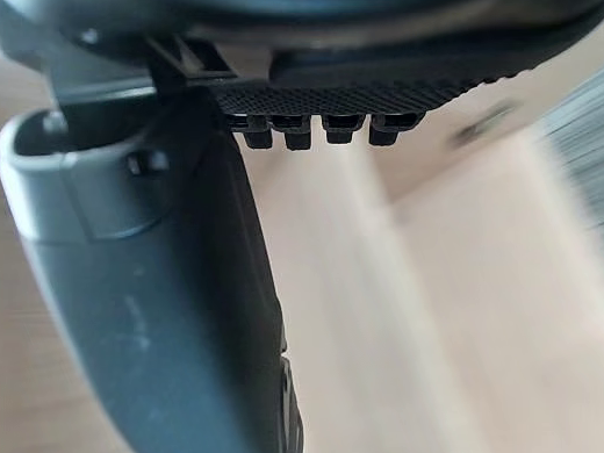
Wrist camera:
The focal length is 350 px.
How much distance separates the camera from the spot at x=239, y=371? Around 6.5 centimeters.
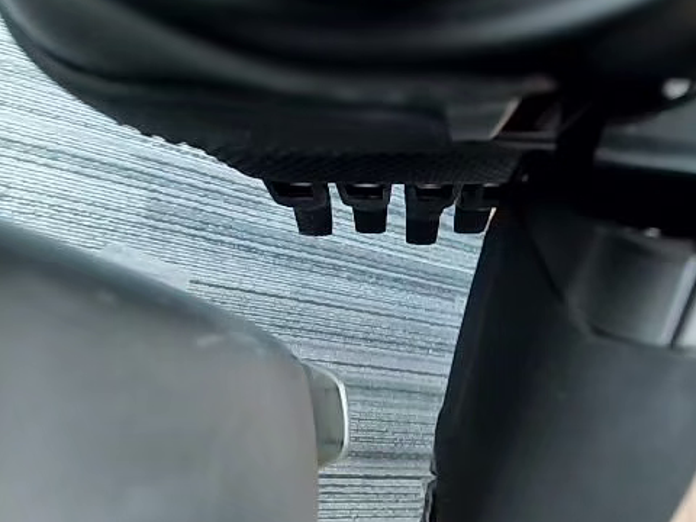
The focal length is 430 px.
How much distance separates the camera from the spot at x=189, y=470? Around 8.0 centimeters.
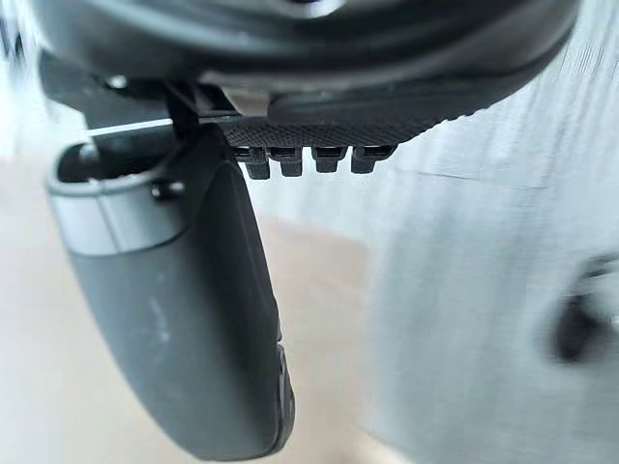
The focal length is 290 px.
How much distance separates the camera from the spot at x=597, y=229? Around 47.2 centimeters.
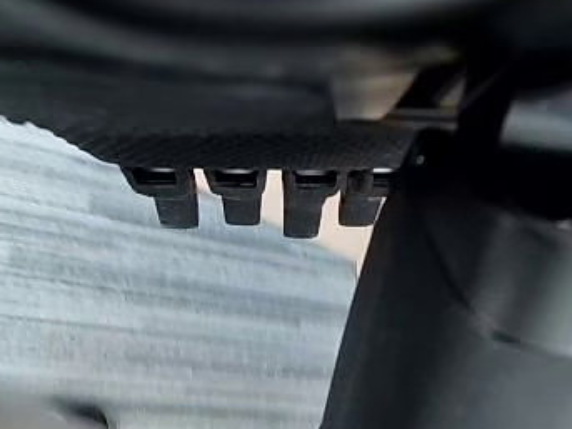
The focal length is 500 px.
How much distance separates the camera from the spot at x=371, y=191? Around 11.8 centimeters.
